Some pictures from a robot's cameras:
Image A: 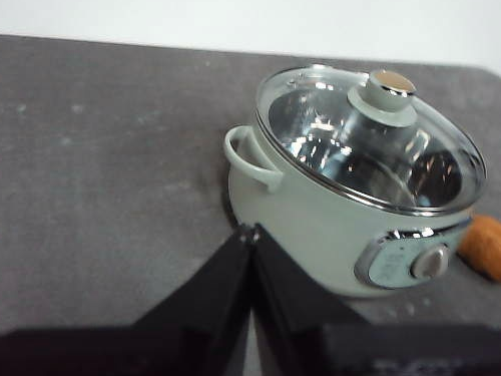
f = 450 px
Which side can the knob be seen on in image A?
right

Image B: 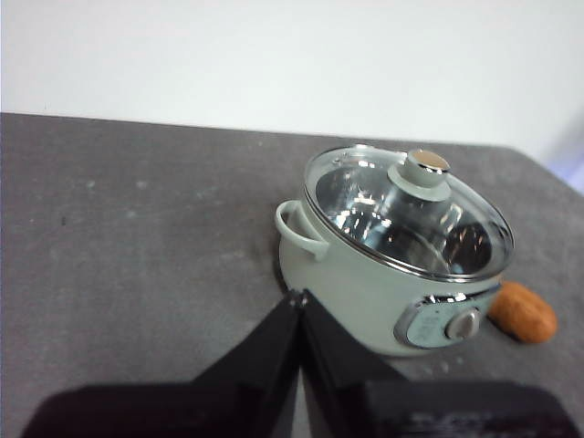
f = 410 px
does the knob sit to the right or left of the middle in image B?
right

